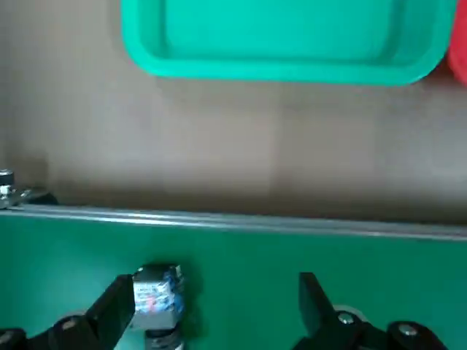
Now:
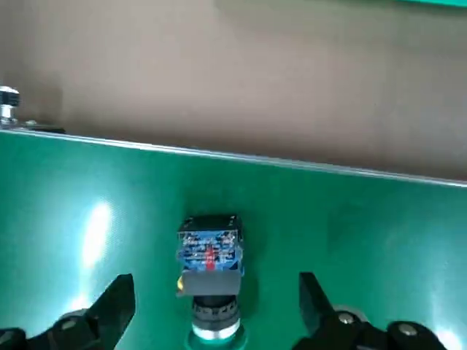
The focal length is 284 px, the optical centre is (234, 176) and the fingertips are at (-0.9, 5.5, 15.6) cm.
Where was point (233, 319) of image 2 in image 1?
[176, 343]
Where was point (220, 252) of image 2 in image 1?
[157, 298]
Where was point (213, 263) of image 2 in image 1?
[154, 306]
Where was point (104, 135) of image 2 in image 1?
[84, 199]
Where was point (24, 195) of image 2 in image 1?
[19, 261]
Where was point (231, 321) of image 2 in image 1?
[175, 345]
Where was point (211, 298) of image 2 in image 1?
[156, 331]
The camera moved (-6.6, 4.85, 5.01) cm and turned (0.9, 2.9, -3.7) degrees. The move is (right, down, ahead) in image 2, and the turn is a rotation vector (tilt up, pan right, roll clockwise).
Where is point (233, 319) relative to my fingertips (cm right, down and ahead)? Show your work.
Same point in image 1: (176, 343)
Lens distortion: small
Without the rotation = (176, 343) rotated by (-0.9, -2.9, 3.7) degrees = (149, 347)
Disparity in x = 149 - 233 = -84 px
Pixels from centre = 149 - 234 = -85 px
Depth = (focal length * move right - pixels from centre * move ahead) / disparity = (284 * (-6.6) - (-85) * 5.01) / (-84) = (-1874.4 - (-425.85)) / (-84) = -1448.55 / (-84) = 17.2 cm
Right of the camera = (x - centre x) * depth / focal length = (233 - 234) * 17.2 / 284 = -0.1 cm
Down from the camera = (y - centre y) * depth / focal length = (319 - 176) * 17.2 / 284 = 8.7 cm
From the fingertips = (right, down, depth) - fingertips = (-0.1, 8.7, 17.2) - (-0.9, 5.5, 15.6) = (0.8, 3.2, 1.6) cm
Would the fingertips close on that exact spot? no
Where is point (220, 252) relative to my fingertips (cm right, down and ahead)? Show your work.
Same point in image 1: (157, 298)
Lens distortion: small
Without the rotation = (157, 298) rotated by (-0.9, -2.9, 3.7) degrees = (133, 299)
Disparity in x = 133 - 220 = -87 px
Pixels from centre = 133 - 234 = -101 px
Depth = (focal length * move right - pixels from centre * move ahead) / disparity = (284 * (-6.6) - (-101) * 5.01) / (-87) = (-1874.4 - (-506.01)) / (-87) = -1368.39 / (-87) = 15.7 cm
Right of the camera = (x - centre x) * depth / focal length = (220 - 234) * 15.7 / 284 = -0.8 cm
Down from the camera = (y - centre y) * depth / focal length = (252 - 176) * 15.7 / 284 = 4.2 cm
From the fingertips = (right, down, depth) - fingertips = (-0.8, 4.2, 15.7) - (-0.9, 5.5, 15.6) = (0.1, -1.3, 0.1) cm
Would the fingertips close on that exact spot? maybe
